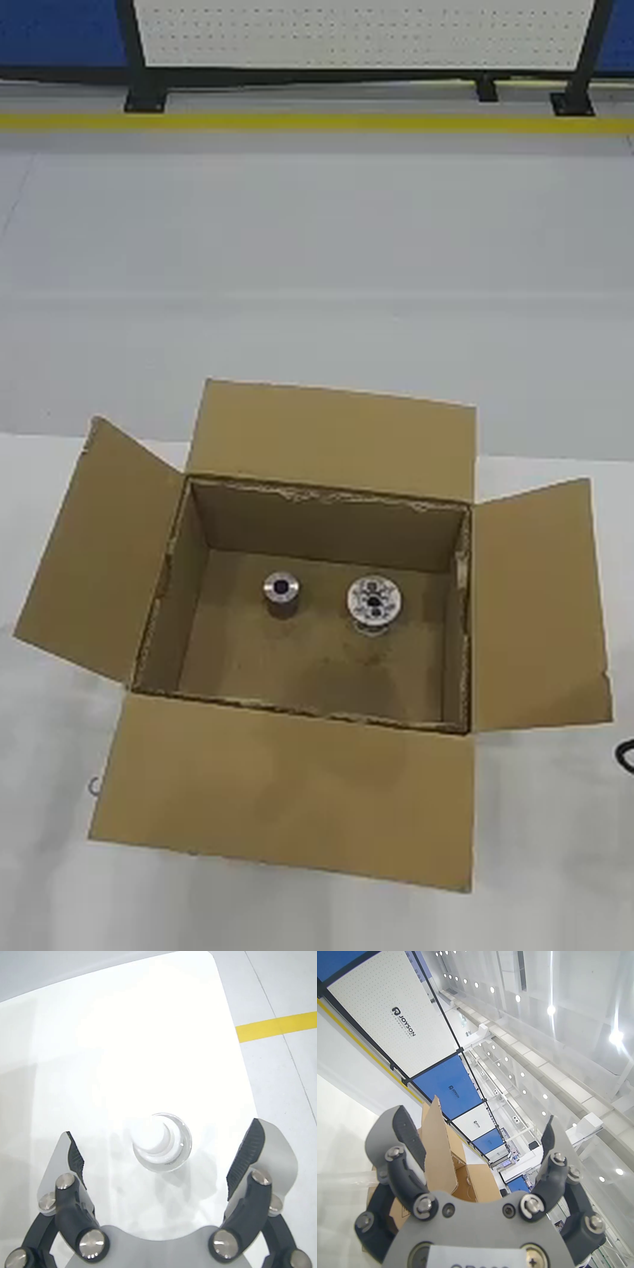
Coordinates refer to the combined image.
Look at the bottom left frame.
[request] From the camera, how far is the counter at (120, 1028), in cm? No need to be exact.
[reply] 24 centimetres
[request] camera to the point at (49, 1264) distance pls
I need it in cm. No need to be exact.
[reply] 7 centimetres
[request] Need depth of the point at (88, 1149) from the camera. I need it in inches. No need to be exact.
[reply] 8 inches
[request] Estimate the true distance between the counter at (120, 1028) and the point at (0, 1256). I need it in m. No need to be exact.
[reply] 0.32 metres
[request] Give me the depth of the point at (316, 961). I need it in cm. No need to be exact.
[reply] 95 centimetres
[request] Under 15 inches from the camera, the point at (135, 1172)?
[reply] yes
